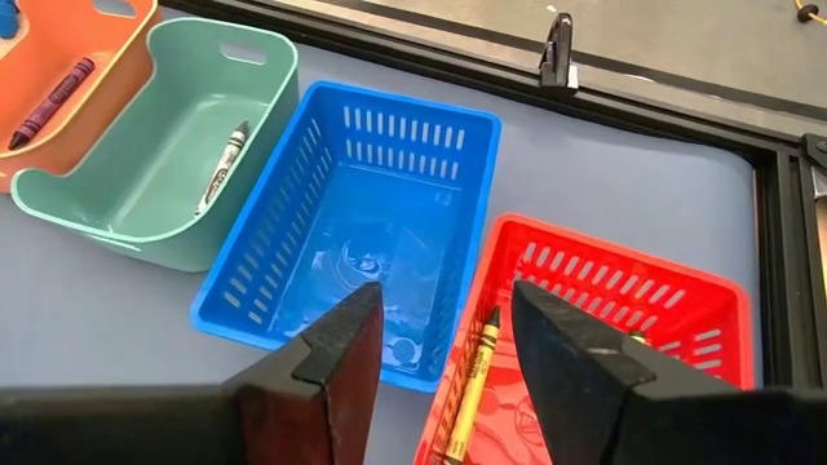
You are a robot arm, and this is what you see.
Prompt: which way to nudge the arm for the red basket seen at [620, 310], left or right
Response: Going by the photo, right.

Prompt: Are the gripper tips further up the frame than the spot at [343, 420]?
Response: Yes.

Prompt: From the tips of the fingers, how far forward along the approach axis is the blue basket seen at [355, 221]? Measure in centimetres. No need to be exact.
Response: Still 15 centimetres.

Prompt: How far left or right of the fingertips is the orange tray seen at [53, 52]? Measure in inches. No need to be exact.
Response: About 11 inches to the left, I think.

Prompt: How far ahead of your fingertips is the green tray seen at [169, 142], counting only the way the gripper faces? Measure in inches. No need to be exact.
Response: Still 8 inches.

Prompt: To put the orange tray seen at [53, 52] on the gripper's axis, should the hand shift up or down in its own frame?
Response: Move up.

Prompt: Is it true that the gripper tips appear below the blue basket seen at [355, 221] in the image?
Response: Yes.

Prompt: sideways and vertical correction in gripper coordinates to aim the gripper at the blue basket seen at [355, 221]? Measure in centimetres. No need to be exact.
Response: Go 5 centimetres to the left and 3 centimetres down.

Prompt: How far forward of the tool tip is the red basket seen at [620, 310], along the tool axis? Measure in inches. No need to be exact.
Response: Roughly 4 inches.

